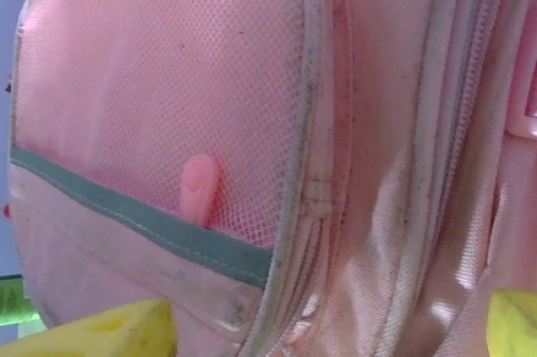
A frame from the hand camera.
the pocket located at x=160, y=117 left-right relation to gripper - Left
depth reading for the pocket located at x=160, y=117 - 5.9 inches
